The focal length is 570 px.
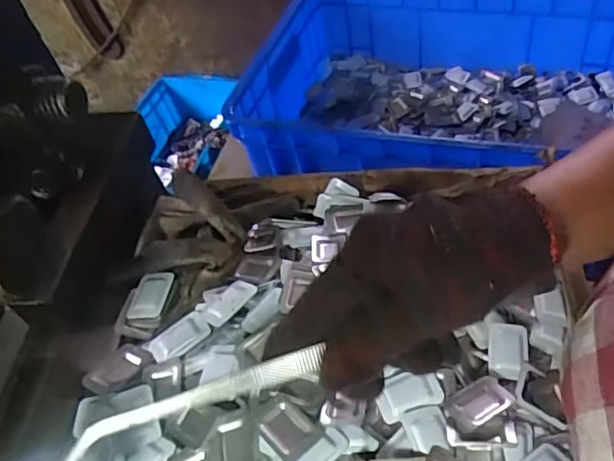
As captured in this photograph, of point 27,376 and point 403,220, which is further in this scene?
point 27,376

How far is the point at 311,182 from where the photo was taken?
0.510 m

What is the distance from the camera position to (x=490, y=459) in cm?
31.8

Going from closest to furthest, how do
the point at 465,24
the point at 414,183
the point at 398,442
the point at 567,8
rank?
the point at 398,442, the point at 414,183, the point at 567,8, the point at 465,24

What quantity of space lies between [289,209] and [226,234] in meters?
0.067

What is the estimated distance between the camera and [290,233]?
0.470 meters

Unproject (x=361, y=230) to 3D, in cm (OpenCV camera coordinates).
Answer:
(2.8, 0.0, 28.9)

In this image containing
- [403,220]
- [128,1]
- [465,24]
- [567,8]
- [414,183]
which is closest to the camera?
[403,220]

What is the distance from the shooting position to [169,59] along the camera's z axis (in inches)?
67.48

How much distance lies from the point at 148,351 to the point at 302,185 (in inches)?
7.49

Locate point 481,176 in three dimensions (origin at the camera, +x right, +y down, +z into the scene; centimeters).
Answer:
(15.1, -4.7, 47.9)

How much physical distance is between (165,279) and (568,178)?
0.291m

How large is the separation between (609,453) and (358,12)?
0.754m

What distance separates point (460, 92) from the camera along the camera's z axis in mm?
821

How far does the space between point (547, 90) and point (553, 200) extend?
0.587 meters

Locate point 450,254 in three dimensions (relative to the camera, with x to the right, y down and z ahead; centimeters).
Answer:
(7.3, 1.2, 28.6)

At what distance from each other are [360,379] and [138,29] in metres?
1.492

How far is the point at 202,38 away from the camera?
5.141 feet

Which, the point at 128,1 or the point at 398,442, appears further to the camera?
the point at 128,1

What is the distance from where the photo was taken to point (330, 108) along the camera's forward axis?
0.828m

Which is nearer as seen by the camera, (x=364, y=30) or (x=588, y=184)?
(x=588, y=184)

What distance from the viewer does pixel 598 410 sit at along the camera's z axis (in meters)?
0.260

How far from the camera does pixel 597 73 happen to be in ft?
2.679
